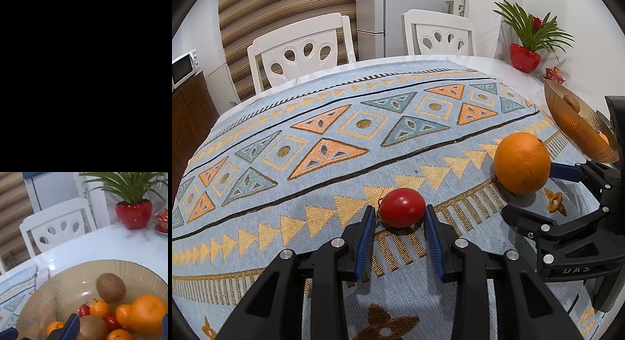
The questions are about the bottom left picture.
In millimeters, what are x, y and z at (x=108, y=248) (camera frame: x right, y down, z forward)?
(85, -25, 496)

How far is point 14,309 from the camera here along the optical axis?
354 millimetres

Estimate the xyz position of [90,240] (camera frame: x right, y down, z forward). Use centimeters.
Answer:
(2.7, -6.4, 60.2)

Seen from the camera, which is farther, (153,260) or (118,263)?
(153,260)

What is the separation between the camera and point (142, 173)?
44.6 centimetres

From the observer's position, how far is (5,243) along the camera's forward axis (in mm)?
1724

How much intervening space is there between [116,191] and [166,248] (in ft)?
0.978

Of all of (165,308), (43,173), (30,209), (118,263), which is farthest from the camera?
(30,209)

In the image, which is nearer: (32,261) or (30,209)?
(32,261)

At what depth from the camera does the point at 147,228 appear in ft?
1.873

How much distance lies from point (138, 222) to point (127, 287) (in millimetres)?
372

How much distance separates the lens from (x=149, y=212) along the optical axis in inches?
20.64

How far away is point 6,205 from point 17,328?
1.770 m

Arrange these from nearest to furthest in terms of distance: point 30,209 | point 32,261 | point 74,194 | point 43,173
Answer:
1. point 32,261
2. point 43,173
3. point 74,194
4. point 30,209

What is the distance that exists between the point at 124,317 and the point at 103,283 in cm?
7.3

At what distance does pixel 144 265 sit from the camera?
36.5 cm

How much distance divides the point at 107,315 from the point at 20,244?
1.808 m

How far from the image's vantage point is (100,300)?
261 millimetres

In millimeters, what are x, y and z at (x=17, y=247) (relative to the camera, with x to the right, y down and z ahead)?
(-892, -134, 1797)

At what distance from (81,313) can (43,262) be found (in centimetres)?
35.0

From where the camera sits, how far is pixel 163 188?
498 mm

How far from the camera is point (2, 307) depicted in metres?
0.377

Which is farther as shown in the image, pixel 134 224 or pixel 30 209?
pixel 30 209
